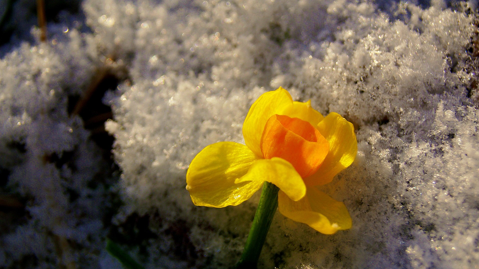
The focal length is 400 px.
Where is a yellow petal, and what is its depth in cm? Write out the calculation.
Location: (221, 175)
Edges: (192, 196), (253, 153)
Size in the image = √((253 − 192)² + (196 − 153)²) = 75 px
Real size ≈ 1.6 cm
Distance from the camera = focal length × real size / size in the image = 400 × 1.6 / 75 = 8.5 cm
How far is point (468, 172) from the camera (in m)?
0.087
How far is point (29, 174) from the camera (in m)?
0.107
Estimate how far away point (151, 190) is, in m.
0.102
